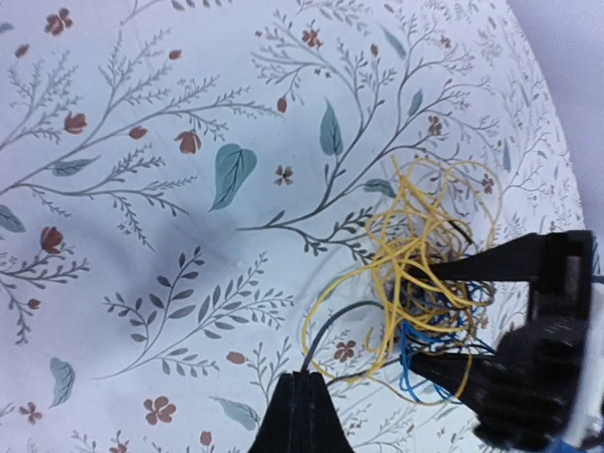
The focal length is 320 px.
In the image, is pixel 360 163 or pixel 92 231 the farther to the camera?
pixel 360 163

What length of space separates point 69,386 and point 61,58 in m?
0.156

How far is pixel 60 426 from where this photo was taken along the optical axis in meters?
0.105

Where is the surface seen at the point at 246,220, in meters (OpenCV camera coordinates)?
(-0.025, -0.001, 0.151)

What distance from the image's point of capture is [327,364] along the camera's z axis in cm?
16.6

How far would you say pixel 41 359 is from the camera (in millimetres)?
105

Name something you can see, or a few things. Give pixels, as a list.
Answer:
- cables (412, 230)
- grey cable (343, 311)

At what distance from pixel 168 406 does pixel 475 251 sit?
231mm

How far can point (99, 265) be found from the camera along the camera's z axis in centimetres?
12.1

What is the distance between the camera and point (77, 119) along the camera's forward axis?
0.386 feet

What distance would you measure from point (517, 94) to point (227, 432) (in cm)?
39.7

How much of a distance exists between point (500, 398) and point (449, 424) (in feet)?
0.691

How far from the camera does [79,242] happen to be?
0.386 ft

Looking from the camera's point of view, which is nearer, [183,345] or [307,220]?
[183,345]

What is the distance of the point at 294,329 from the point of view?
0.159 meters

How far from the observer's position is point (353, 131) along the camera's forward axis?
17.9 centimetres

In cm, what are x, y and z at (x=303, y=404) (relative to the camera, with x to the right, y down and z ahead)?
(0.1, 4.7, 7.4)

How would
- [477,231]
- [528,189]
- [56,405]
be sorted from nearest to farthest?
[56,405] < [477,231] < [528,189]
